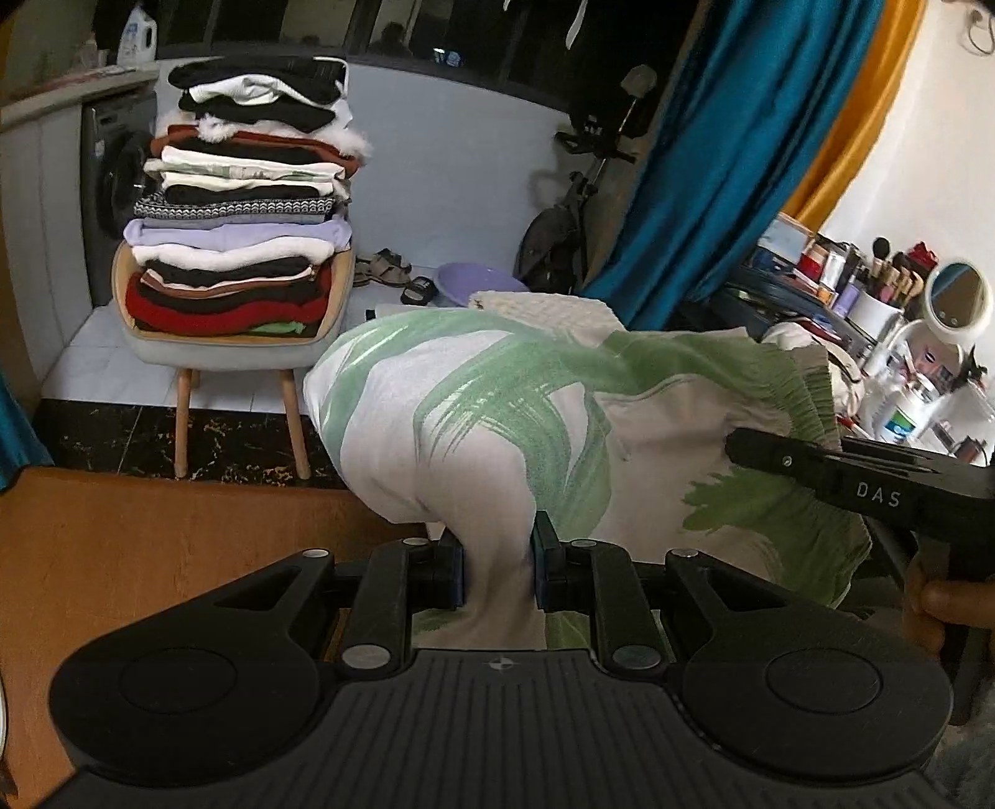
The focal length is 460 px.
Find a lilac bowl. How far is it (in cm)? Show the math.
Pixel: (458, 282)
Edges: (436, 285), (525, 285)
Size in the image = 525 - 436 = 89 px
Real size ~ 41.3 cm
Distance from the camera = focal length * real size / size in the image = 460 * 41.3 / 89 = 213.5 cm
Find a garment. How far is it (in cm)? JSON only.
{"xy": [185, 257], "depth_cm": 68.8}
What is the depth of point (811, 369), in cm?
20.8
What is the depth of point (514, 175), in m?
2.10
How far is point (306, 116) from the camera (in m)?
0.72
